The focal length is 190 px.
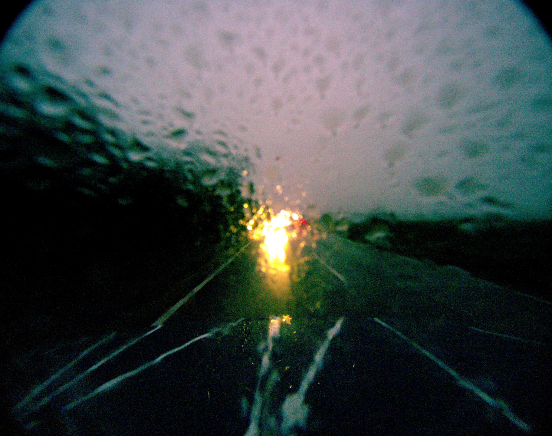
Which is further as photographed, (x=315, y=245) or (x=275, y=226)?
(x=275, y=226)

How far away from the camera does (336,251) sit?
31.2ft

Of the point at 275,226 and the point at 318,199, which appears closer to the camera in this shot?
the point at 318,199

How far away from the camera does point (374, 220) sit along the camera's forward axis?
17.8 meters

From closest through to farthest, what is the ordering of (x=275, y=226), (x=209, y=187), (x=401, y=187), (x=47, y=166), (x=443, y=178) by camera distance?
(x=443, y=178)
(x=401, y=187)
(x=47, y=166)
(x=209, y=187)
(x=275, y=226)

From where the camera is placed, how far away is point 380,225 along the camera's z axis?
18.1m

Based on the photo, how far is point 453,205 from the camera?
6.03 ft

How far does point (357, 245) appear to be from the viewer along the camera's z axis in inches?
476

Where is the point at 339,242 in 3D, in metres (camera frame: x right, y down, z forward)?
(4.30, 1.55, 13.32)

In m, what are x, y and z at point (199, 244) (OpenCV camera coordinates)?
(-5.66, 1.79, 14.16)

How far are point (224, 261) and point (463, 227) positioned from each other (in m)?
58.1

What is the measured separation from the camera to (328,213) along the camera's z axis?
8.16 ft

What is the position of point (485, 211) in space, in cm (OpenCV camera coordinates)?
(184, -8, 172)

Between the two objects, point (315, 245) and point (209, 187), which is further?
point (209, 187)

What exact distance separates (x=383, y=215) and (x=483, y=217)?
1814 centimetres

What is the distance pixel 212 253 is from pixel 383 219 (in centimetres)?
1493

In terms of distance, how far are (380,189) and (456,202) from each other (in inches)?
27.2

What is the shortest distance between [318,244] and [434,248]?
39.0 ft

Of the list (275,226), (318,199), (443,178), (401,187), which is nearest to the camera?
(443,178)

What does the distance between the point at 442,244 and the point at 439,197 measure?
2141cm

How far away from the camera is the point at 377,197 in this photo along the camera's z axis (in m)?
2.29

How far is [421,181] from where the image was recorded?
2075mm

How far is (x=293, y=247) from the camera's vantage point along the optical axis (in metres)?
11.0
